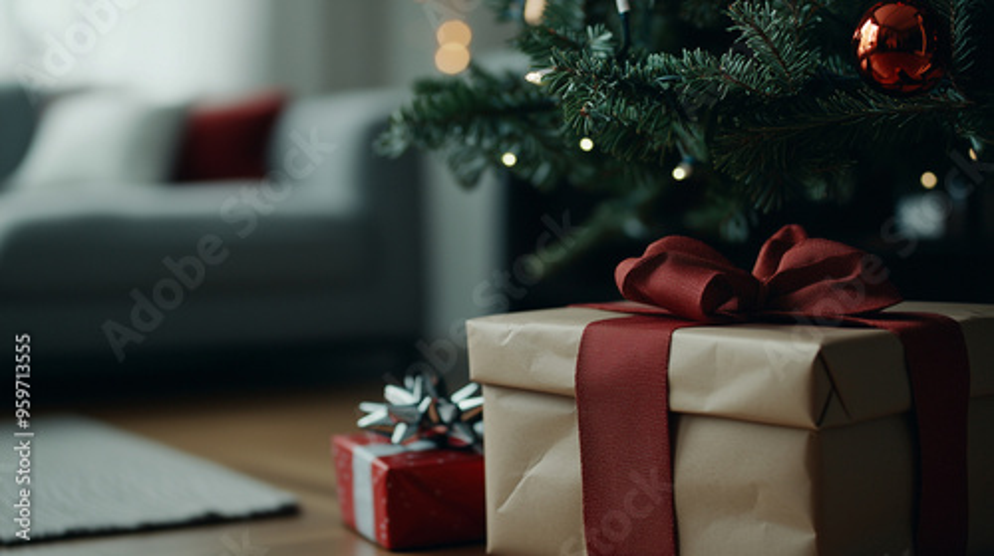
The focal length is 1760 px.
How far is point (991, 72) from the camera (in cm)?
200.6
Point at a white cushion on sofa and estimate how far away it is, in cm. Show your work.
Location: (102, 143)
Endpoints: (10, 177), (181, 128)
Apparent span = √((181 - 10)² + (177 - 128)²) = 178 px
Real span ≈ 43.6 cm
Depth = focal length · real span / apparent span = 1760 · 43.6 / 178 = 431.1 cm
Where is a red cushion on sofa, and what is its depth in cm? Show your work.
Location: (229, 139)
Endpoints: (177, 175), (285, 100)
Apparent span = √((285 - 177)² + (175 - 100)²) = 131 px
Real span ≈ 32.5 cm
Depth = focal length · real span / apparent span = 1760 · 32.5 / 131 = 436.6 cm
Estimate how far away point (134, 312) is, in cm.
361.8
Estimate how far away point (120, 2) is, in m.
5.00
